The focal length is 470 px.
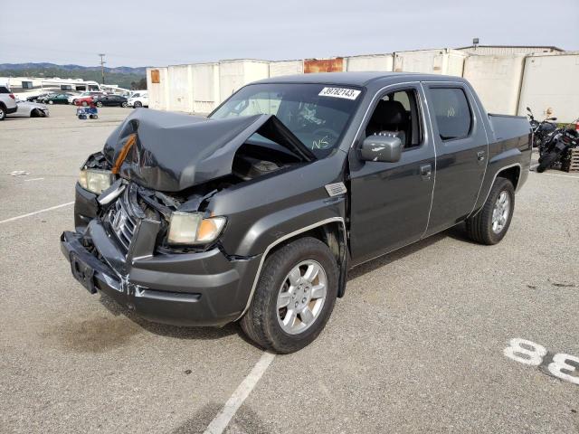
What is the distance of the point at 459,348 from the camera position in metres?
3.26

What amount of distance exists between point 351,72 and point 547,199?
5.34 m

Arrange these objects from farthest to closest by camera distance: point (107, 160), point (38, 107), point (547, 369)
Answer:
point (38, 107) → point (107, 160) → point (547, 369)

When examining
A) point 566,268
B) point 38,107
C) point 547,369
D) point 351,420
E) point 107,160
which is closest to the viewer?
point 351,420

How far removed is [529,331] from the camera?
3525 mm

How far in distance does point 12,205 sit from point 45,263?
291 centimetres

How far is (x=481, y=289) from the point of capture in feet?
13.9

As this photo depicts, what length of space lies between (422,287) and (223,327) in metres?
1.88

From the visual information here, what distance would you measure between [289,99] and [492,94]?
63.8 ft

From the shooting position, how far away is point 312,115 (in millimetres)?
3707

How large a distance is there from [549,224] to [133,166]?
18.5 ft

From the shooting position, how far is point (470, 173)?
4.54 metres

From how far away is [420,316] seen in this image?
371 cm

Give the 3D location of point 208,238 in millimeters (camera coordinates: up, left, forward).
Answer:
(-120, 456, 2625)

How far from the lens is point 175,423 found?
250 centimetres

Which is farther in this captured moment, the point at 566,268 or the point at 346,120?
the point at 566,268

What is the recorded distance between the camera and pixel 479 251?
5211mm

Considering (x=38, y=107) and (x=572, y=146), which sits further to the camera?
(x=38, y=107)

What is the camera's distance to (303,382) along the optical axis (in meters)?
2.86

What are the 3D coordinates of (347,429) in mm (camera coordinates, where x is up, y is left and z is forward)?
(-1127, -309, 2469)

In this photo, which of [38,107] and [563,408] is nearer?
[563,408]

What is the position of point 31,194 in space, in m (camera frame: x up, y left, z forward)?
(0.36, 4.23, 7.64)

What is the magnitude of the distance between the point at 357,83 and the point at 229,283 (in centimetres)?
201
